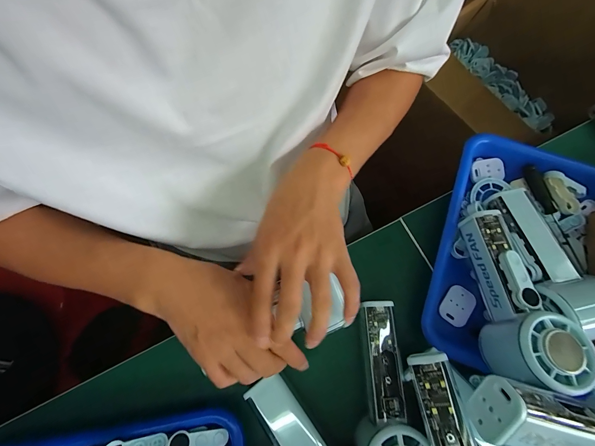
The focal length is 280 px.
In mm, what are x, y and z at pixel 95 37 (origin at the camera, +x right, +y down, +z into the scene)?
(-109, -100, 148)

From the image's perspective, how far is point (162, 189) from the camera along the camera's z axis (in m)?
0.241

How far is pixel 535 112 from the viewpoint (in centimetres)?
72.2

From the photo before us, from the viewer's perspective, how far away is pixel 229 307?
231mm

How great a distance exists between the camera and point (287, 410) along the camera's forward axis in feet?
0.792

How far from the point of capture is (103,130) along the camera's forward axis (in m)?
0.183

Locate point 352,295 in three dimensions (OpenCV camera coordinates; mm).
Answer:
(44, 57, 218)

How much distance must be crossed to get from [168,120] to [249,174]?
0.093m

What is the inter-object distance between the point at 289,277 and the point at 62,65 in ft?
0.612

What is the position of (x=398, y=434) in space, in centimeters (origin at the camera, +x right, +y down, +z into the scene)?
(8.0, 16.8, 21.8)

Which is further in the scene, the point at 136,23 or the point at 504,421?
the point at 504,421

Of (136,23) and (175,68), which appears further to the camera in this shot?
(175,68)

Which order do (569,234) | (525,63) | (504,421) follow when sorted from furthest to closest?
(525,63) > (569,234) > (504,421)

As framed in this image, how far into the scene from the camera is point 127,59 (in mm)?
161

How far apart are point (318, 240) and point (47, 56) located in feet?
0.639

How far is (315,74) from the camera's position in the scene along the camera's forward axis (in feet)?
0.695

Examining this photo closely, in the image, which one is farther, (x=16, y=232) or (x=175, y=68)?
(x=16, y=232)

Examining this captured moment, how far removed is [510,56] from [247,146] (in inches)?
34.05

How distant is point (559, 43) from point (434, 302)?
71.5 cm

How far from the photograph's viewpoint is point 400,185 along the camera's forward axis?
2.221 ft

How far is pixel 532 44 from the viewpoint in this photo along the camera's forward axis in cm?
65.4

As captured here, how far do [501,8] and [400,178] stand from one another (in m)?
0.518

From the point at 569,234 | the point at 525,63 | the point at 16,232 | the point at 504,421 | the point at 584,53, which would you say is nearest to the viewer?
the point at 504,421
